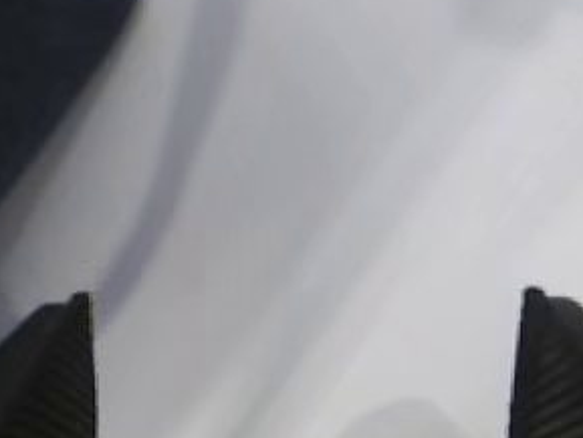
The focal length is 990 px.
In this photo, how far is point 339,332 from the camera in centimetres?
27.4

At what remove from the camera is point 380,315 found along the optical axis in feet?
0.896

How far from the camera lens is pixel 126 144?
310mm

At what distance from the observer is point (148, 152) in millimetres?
307

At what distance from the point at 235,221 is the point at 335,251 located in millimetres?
32

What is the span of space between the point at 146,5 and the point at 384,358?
0.452 ft

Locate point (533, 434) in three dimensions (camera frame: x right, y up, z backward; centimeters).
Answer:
(2.7, -2.4, -11.2)

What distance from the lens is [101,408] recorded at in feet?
0.961

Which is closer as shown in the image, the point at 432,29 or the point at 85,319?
the point at 85,319

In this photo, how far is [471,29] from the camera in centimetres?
28.4

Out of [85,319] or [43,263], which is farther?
[43,263]

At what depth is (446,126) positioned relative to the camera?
11.01 inches

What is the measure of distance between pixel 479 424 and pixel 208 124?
118 millimetres

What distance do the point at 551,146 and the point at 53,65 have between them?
0.464 feet

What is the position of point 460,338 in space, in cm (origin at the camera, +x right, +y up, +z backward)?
(4.6, -3.2, -26.8)

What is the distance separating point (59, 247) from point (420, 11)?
0.132 meters

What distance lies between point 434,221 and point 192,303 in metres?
0.074

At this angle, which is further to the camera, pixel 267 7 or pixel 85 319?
pixel 267 7

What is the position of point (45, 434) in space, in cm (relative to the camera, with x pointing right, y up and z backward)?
(-2.5, -2.2, -10.2)

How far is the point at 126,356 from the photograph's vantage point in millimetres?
294

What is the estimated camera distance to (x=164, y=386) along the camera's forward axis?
287mm
